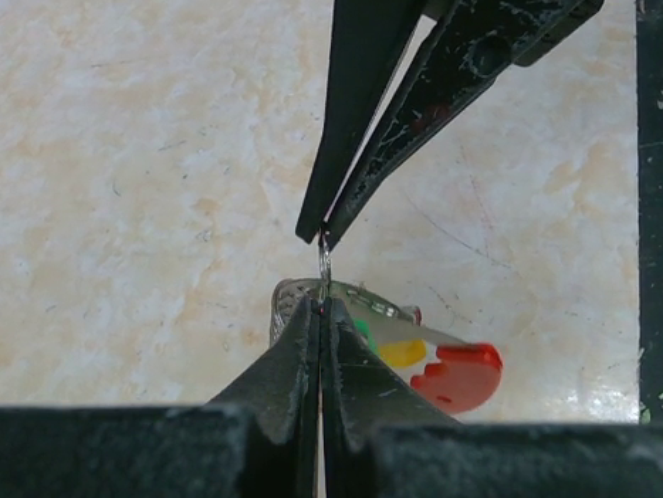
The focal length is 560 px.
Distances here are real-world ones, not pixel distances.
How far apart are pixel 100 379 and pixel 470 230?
244 millimetres

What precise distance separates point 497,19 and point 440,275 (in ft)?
0.753

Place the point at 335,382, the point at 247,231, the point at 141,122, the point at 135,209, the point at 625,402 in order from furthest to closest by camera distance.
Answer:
the point at 141,122, the point at 135,209, the point at 247,231, the point at 625,402, the point at 335,382

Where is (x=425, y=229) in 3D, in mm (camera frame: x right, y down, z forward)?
(58, -12, 344)

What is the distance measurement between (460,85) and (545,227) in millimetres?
229

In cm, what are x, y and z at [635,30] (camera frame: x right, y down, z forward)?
(21.5, -15.5, 39.2)

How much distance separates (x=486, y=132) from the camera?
14.70 inches

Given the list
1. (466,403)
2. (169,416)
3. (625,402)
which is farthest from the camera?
(625,402)

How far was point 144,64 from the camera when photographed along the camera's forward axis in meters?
0.508

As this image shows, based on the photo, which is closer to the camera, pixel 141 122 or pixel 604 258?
pixel 604 258

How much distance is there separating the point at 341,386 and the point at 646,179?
327 millimetres

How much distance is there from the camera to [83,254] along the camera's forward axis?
397 mm

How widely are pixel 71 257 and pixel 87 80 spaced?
209 mm

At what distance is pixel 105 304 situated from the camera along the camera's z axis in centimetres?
36.8

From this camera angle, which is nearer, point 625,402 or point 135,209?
point 625,402

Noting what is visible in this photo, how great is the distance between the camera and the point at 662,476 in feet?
0.105

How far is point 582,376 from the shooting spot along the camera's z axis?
277 millimetres

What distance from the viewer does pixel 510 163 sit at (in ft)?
1.168

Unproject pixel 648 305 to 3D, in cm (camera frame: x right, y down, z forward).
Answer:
(17.2, 3.1, 30.4)

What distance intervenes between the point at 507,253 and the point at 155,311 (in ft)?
0.726

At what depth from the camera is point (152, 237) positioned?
39.1 centimetres

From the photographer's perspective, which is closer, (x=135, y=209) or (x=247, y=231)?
(x=247, y=231)

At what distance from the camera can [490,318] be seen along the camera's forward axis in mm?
304
